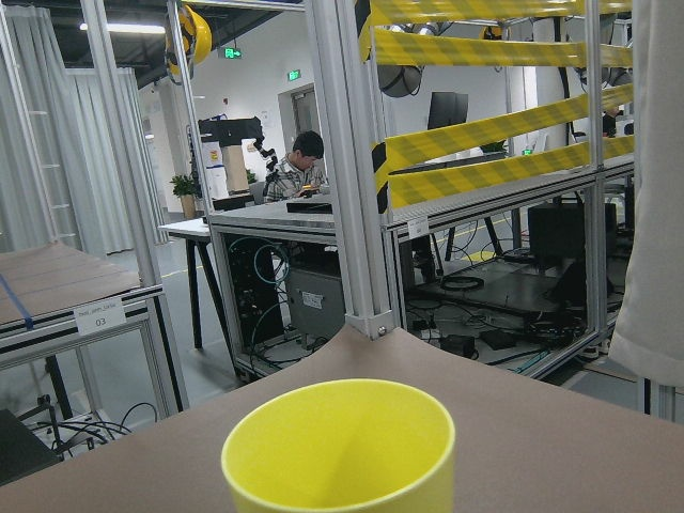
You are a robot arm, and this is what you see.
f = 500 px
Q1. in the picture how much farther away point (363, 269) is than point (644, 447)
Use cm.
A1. 19.0 cm behind.

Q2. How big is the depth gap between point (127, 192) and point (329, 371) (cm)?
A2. Roughly 47.0 cm.

